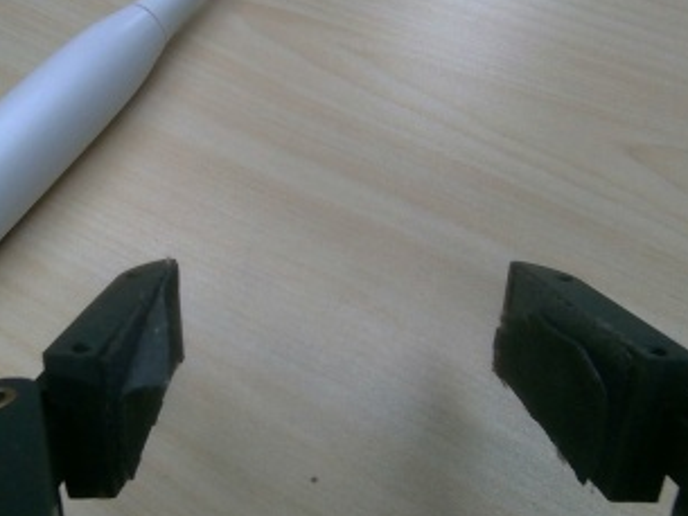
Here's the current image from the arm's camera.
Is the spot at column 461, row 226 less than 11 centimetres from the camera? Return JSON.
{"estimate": false}
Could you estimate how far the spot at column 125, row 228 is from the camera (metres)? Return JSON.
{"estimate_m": 0.140}
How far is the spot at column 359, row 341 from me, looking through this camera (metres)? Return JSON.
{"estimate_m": 0.133}
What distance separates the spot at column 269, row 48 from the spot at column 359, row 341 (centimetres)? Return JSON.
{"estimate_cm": 11.3}
